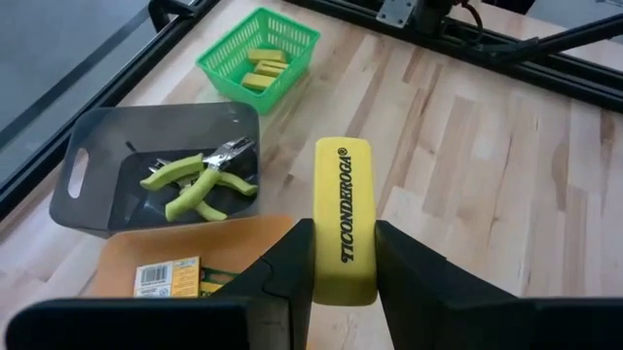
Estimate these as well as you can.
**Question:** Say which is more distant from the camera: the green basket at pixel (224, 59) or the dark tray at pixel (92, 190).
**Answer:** That would be the green basket.

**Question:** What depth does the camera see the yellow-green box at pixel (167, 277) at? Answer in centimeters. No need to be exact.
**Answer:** The camera is 32 cm from the yellow-green box at pixel (167, 277).

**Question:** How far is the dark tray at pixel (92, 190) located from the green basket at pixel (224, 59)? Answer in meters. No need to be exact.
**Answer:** 0.24 m or so.

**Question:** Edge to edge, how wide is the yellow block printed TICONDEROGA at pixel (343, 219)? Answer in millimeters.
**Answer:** Somewhere near 19 mm.

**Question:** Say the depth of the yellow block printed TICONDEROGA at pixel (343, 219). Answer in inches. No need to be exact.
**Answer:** Maybe 4 in.

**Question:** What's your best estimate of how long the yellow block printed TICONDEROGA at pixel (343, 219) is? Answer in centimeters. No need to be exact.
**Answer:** around 6 cm

